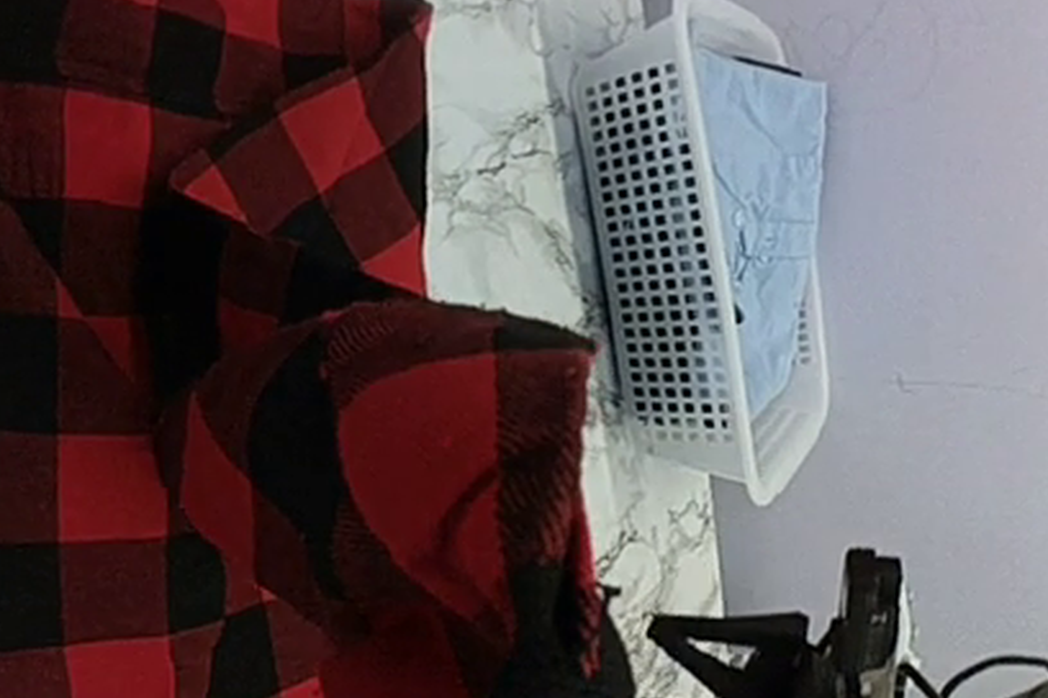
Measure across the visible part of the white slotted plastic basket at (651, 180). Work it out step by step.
Real span ≈ 30.3 cm
Edges: (668, 17), (743, 483)
Apparent span = √((743 − 668)² + (483 − 17)²) = 472 px
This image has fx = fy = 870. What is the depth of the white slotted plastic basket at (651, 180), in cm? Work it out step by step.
Depth = focal length × real span / apparent span = 870 × 30.3 / 472 = 55.8 cm
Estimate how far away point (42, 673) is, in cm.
23.0
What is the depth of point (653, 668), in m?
0.627
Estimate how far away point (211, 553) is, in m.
0.287
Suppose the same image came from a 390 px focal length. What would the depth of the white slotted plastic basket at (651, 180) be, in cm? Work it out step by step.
Depth = focal length × real span / apparent span = 390 × 30.3 / 472 = 25.0 cm
